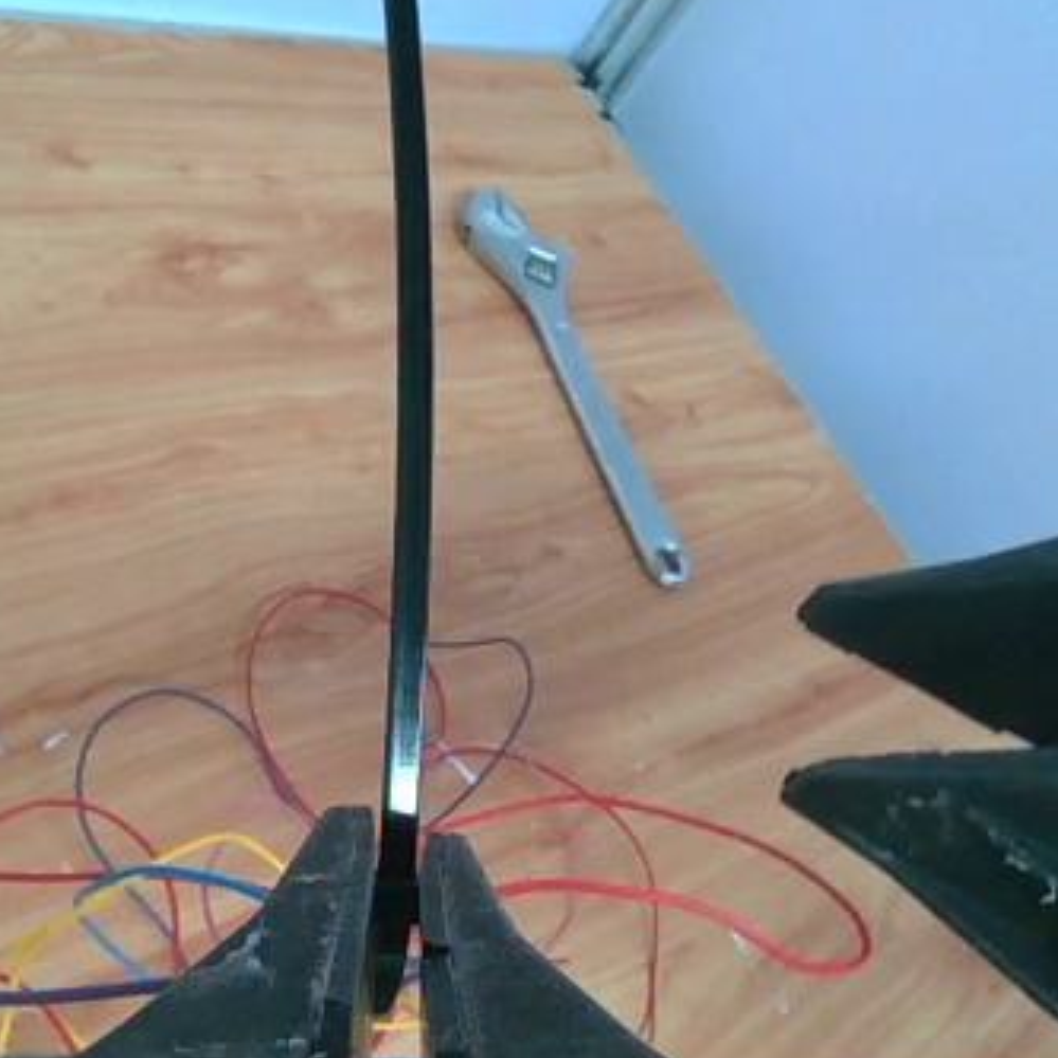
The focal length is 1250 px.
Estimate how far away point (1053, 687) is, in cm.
31.0
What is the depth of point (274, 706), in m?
0.463
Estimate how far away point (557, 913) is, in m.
0.478
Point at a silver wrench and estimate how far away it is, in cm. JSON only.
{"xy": [500, 239], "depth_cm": 65.4}
